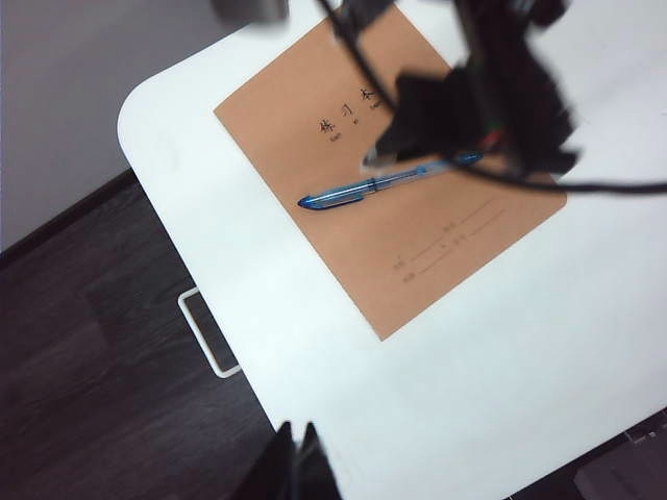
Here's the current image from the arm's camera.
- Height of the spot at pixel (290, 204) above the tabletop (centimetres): 0.0
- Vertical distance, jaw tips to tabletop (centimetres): 28.6
